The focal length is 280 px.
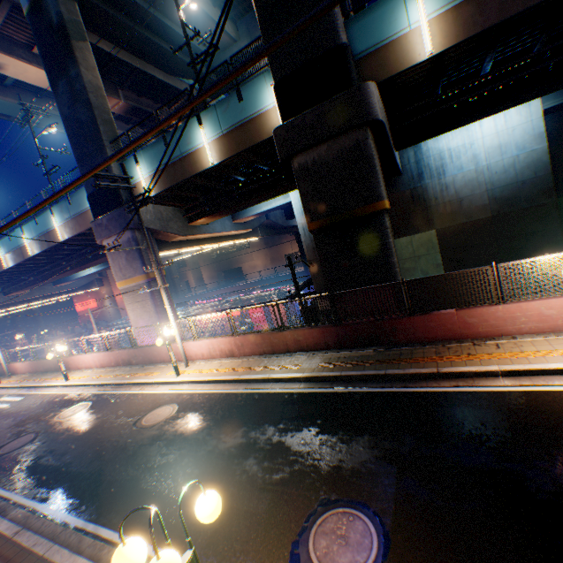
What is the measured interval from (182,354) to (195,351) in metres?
0.74

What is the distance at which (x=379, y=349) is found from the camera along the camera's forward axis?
10050 millimetres

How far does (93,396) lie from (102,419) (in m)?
3.86

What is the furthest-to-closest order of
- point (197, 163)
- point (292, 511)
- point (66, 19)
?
point (66, 19), point (197, 163), point (292, 511)

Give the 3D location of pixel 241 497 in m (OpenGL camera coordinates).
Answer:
(-0.80, -4.29, -5.62)

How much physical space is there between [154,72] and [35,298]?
33.1 m

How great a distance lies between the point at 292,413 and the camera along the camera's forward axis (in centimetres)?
800

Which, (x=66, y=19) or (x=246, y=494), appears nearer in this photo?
(x=246, y=494)

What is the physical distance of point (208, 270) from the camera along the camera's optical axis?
69.4m

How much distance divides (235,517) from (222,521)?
25 cm

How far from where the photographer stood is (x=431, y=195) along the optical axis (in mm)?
18127

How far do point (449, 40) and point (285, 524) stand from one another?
46.4 feet

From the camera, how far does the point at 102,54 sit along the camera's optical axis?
2478cm

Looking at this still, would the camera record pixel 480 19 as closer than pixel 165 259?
Yes

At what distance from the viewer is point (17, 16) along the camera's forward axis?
1969cm

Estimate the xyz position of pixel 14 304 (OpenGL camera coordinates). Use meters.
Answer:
(-34.84, -2.99, -36.89)

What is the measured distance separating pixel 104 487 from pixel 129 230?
13731 mm

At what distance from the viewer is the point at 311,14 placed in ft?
3.97

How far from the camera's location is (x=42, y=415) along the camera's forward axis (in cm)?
1329

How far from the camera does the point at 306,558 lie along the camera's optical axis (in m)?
4.21

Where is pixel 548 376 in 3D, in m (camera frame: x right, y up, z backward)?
(6.27, -2.22, -6.65)

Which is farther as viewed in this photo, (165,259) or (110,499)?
(165,259)

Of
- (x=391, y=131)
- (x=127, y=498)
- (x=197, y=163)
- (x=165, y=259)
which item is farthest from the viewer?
(x=165, y=259)
